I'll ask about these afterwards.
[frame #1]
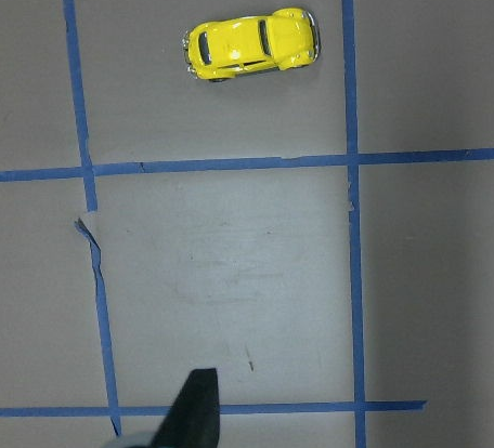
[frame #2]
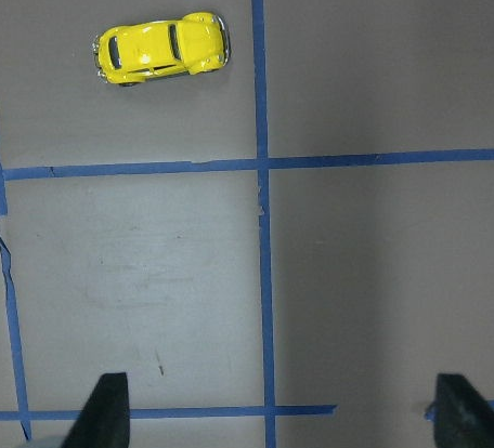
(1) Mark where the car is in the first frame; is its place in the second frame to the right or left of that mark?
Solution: left
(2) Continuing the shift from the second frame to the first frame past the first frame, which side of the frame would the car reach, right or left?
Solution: right
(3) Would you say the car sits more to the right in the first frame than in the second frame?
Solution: yes
